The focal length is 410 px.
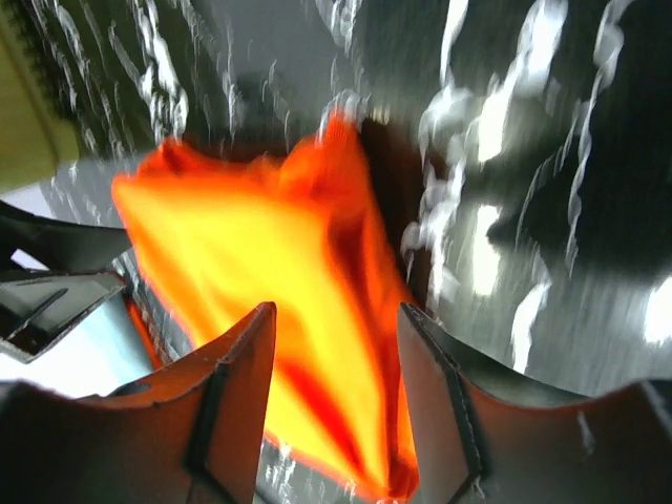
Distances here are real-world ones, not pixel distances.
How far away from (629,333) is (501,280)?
0.044 meters

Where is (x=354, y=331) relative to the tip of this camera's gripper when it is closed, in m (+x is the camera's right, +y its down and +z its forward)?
(0.008, 0.013, 0.028)

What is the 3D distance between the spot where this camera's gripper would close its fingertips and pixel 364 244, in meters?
0.031

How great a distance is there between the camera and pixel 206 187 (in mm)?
205

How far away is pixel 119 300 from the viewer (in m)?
0.561

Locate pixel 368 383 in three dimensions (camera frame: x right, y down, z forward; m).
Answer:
(0.013, 0.062, 0.199)

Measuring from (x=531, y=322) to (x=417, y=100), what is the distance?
0.095 meters

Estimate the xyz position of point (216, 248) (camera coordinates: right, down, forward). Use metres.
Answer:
(-0.063, -0.004, 0.211)

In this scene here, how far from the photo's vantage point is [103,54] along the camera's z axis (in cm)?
30.1

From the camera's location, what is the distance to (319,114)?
18.5cm

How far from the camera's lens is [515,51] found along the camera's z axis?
0.399 feet

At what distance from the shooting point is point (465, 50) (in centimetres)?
13.1

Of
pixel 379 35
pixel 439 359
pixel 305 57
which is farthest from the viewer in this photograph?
pixel 305 57

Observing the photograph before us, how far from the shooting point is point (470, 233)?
159 mm

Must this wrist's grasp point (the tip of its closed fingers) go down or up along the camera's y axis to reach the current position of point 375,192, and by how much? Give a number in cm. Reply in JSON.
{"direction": "up", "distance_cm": 4.8}

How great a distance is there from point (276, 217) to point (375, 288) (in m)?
0.049

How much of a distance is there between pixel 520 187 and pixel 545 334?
0.059 metres

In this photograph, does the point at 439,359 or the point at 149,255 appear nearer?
the point at 439,359

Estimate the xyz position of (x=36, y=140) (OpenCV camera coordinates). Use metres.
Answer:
(-0.295, -0.113, 0.394)

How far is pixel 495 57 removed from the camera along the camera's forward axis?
126 millimetres

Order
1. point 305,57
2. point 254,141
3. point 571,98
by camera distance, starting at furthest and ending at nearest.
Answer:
point 254,141 → point 305,57 → point 571,98

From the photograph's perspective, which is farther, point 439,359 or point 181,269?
point 181,269

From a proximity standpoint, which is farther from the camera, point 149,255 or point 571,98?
point 149,255

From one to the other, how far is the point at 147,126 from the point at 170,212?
11.5cm

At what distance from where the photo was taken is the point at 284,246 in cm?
16.9

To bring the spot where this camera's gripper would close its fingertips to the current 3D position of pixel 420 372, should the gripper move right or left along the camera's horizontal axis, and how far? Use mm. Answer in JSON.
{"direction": "right", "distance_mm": 23}
